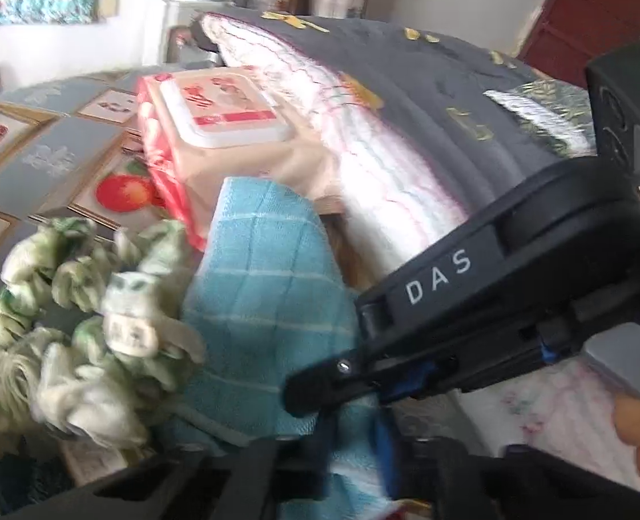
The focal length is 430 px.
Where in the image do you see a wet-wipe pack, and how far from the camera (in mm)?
(218, 129), 268 mm

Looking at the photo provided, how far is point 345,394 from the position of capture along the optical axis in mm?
139

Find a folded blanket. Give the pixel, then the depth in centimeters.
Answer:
(378, 157), 27.8 centimeters

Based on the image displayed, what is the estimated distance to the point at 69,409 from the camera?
0.101 metres

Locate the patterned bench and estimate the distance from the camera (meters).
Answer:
(7,157), 0.285 meters

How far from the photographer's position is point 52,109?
349mm

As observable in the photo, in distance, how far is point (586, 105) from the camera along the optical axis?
0.487m

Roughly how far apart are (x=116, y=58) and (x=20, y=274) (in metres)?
1.766

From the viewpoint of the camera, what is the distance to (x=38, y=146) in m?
0.303

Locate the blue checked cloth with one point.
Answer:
(270, 294)

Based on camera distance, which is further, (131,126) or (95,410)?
(131,126)

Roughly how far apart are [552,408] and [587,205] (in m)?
0.144

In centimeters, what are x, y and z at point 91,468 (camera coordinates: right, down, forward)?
(-7.5, 6.4, 11.1)

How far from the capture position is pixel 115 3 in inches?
51.40

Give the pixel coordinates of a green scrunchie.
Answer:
(81, 340)

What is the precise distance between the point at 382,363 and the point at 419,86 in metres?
0.411

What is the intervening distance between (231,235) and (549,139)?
0.468m

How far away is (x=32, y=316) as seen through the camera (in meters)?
0.122

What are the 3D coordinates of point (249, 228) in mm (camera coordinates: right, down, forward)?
(-33, -15, 200)

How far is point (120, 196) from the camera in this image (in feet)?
0.915

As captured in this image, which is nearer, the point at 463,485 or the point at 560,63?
the point at 463,485

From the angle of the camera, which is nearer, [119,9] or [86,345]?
[86,345]
